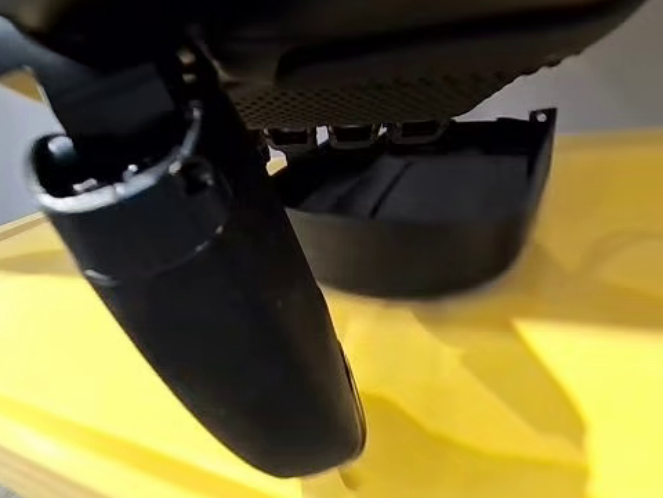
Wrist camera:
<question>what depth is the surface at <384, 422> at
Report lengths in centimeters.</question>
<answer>14.2 cm</answer>
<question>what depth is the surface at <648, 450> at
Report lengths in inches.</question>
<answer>4.7 in</answer>
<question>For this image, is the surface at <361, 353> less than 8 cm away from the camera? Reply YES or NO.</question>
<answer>NO</answer>
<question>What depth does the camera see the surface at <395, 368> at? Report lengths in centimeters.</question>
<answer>16.7 cm</answer>
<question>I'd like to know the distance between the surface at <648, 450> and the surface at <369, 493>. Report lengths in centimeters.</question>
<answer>8.1 cm</answer>
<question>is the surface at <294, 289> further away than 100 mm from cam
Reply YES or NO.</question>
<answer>NO</answer>
